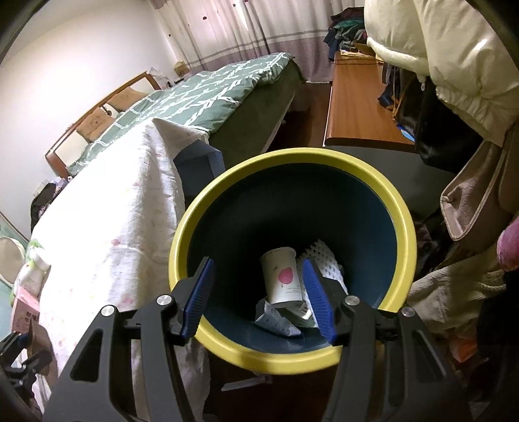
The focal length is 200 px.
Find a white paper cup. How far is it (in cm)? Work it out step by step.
Position in the image: (278, 263)
Endpoints: (264, 280), (297, 275)
Apparent span = sqrt((297 - 264)^2 + (280 - 275)^2) = 33 px
Actual span: about 5.3 cm
Distance from the camera = focal length * actual span / apparent span = 200 * 5.3 / 33 = 32.1 cm
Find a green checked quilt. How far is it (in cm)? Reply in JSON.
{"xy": [204, 101], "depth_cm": 90.3}
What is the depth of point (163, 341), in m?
0.052
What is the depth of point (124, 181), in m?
0.230
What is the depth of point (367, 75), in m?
0.714
